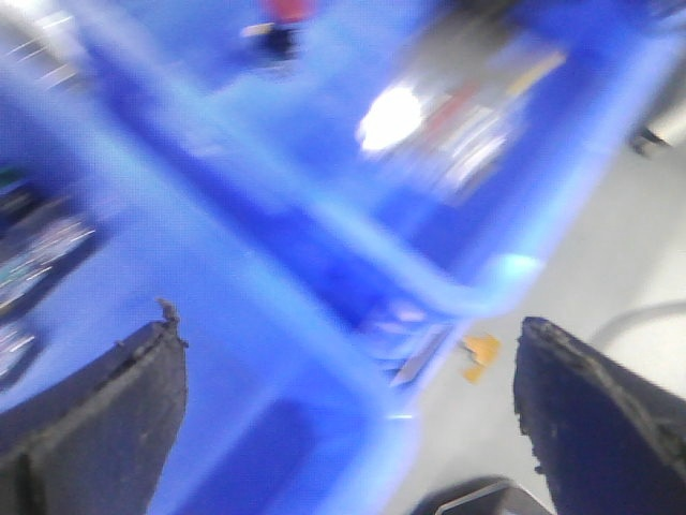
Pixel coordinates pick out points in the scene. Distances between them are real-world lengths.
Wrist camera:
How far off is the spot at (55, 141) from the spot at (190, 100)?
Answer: 0.070 m
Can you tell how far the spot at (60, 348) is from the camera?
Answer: 0.354 m
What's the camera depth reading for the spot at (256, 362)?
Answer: 0.344 m
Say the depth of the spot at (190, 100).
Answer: 0.269 m
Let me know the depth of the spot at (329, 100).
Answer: 0.489 m
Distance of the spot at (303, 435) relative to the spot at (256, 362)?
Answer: 0.062 m
